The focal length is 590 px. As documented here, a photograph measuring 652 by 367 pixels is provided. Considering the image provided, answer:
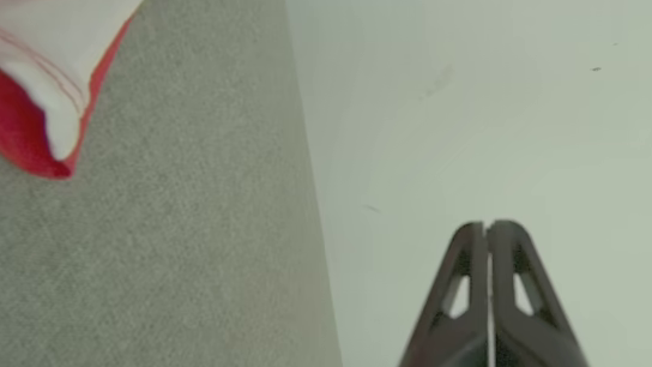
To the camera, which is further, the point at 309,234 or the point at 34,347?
the point at 309,234

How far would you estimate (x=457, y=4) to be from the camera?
1.845 feet

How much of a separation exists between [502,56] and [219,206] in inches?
15.73

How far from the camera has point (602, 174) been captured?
623 mm

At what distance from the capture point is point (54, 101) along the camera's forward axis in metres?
0.157

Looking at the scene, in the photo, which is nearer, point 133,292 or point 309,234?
point 133,292

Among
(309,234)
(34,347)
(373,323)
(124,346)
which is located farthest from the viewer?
(373,323)

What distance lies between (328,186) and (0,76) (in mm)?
547

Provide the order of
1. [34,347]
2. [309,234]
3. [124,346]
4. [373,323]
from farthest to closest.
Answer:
[373,323]
[309,234]
[124,346]
[34,347]

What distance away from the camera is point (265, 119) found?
334mm

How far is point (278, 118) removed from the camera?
0.364 meters

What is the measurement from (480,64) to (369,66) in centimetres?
11.3

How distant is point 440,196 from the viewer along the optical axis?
67.3 centimetres

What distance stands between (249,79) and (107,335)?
0.152m

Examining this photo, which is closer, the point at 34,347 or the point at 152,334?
the point at 34,347

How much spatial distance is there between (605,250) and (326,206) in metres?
0.344

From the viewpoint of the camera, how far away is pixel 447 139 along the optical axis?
0.636 m

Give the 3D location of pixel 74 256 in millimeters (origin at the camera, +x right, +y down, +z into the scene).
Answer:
(-71, 21, 191)

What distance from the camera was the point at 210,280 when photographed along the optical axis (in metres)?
0.267

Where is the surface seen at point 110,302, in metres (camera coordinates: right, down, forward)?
(-0.066, 0.038, 0.206)

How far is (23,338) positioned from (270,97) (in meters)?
0.199

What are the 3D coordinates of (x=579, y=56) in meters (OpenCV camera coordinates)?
(0.256, -0.131, 0.563)

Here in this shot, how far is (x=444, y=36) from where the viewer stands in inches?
22.86
